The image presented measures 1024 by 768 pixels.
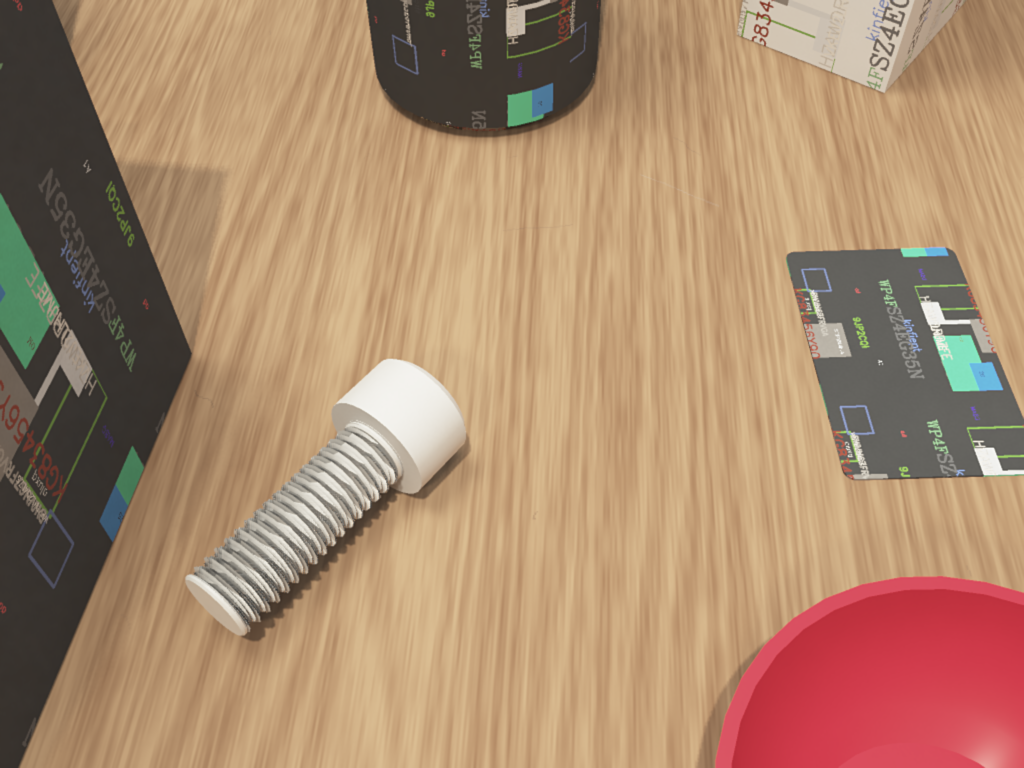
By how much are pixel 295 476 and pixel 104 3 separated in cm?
27.0

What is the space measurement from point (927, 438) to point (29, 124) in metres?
0.236

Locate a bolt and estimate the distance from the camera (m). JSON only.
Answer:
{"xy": [333, 489], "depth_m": 0.253}

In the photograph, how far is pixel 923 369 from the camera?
30.1cm

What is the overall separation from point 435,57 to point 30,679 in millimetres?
222

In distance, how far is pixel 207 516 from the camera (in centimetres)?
27.4

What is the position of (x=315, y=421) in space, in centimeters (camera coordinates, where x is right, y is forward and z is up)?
(-5.5, 29.3, -1.1)

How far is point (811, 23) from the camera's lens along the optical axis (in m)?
0.381

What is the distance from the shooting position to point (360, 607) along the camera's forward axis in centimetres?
25.7

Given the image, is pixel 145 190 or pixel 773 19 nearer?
pixel 145 190

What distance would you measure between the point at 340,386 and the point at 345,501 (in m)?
0.055

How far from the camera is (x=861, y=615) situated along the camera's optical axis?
22.1 centimetres

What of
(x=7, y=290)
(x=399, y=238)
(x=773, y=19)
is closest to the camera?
(x=7, y=290)

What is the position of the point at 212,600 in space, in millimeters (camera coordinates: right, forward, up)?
(-68, 235, -49)

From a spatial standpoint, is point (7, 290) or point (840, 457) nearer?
point (7, 290)

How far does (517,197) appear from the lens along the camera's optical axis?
349 mm

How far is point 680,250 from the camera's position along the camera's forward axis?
0.333 meters

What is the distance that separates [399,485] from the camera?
0.274 m
